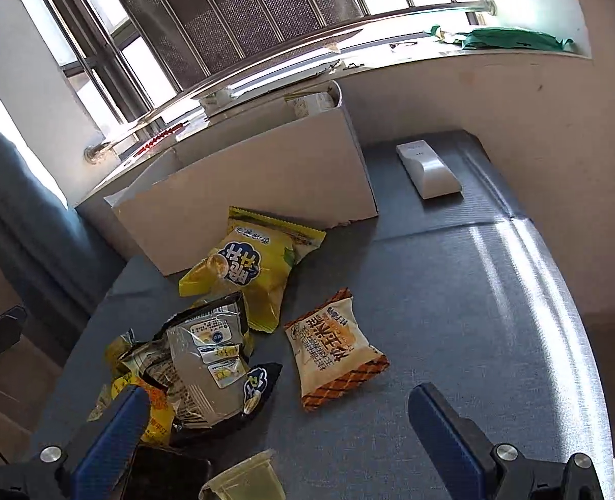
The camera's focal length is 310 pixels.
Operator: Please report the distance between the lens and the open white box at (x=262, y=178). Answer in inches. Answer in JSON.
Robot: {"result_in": 11.7}
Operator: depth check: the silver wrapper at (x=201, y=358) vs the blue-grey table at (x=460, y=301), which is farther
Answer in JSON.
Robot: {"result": "blue-grey table"}
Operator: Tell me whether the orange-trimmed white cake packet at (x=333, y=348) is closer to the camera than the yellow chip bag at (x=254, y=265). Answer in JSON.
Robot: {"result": true}
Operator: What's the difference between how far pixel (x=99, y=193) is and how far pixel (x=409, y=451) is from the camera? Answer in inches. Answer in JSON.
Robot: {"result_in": 19.1}
